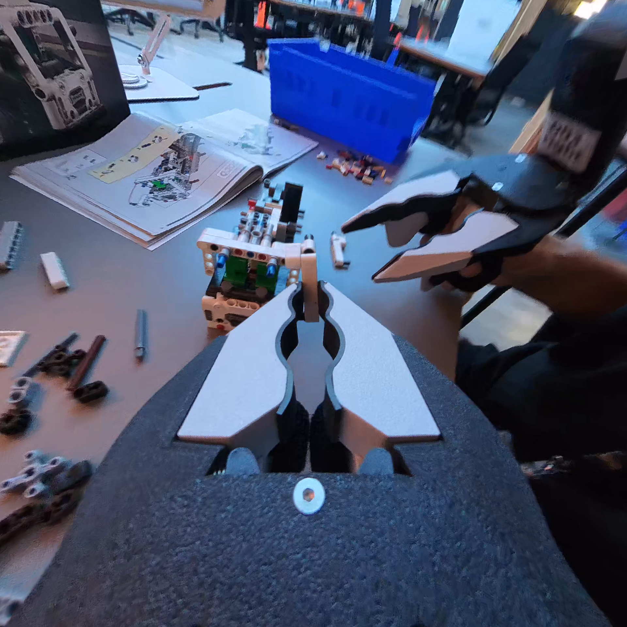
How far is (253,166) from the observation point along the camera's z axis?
0.33 m

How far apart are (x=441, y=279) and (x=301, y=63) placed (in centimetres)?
48.0

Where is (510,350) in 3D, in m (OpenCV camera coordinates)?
(0.267, 0.050, 0.357)

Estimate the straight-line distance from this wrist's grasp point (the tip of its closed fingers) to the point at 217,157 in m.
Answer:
0.28

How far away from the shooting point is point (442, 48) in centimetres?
270.8

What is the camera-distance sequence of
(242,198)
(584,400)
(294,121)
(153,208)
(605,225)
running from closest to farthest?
(584,400), (153,208), (242,198), (294,121), (605,225)

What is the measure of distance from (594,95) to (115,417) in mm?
335

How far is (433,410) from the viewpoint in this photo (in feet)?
0.23

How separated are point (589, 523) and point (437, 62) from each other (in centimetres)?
316.4

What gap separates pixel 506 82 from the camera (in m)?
2.51

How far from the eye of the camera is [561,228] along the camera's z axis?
549 mm

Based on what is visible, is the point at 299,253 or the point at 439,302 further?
the point at 439,302

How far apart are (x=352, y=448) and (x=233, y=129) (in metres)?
0.53

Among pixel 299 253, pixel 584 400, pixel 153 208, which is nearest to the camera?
pixel 299 253

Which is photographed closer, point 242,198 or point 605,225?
point 242,198

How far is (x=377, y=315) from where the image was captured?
0.26m

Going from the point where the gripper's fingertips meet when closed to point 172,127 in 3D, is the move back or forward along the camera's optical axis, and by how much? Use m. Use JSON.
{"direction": "forward", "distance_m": 0.190}

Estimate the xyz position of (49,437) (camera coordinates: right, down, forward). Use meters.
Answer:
(-0.146, 0.069, 0.146)

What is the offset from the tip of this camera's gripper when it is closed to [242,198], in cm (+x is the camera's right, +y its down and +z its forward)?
(-8.9, -12.9, 17.5)

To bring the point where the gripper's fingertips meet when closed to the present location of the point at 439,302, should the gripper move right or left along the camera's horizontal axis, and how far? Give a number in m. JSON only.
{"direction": "right", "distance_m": 0.137}

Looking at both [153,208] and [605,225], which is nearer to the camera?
[153,208]

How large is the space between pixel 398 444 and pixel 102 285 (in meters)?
0.25

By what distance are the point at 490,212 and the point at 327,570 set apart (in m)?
0.24

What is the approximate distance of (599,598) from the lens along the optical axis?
0.522 ft

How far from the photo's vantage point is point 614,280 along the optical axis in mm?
244

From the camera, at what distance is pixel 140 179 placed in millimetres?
301

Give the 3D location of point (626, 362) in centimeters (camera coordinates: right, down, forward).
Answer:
(25.1, 4.0, 21.1)
